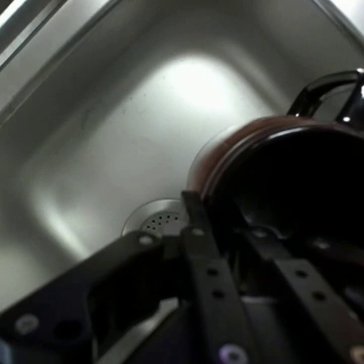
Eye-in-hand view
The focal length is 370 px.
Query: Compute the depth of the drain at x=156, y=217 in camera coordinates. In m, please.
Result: ~0.430m.
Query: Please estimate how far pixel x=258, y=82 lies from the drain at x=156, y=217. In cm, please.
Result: ~18.4cm.
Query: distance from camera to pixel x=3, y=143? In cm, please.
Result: ~30.1cm.
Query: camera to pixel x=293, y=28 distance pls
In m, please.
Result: ~0.329m.
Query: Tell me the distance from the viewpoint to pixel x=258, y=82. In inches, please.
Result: ~16.0in.
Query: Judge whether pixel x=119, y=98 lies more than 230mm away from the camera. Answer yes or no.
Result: Yes.
